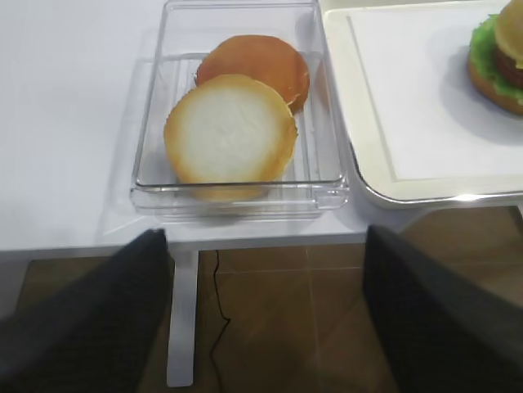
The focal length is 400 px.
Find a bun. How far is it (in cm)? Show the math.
Position in the image: (262, 57)
Endpoints: (209, 53), (309, 82)
Span in pixels = sqrt((309 - 209)^2 + (82 - 53)^2) = 104 px
Real span ≈ 9.1 cm
Depth = focal length * real span / span in pixels = 400 * 9.1 / 104 = 35.0 cm
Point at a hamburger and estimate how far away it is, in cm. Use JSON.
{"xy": [496, 44], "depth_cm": 33.8}
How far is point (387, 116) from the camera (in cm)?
33.8
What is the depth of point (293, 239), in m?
0.29
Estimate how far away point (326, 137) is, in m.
0.32
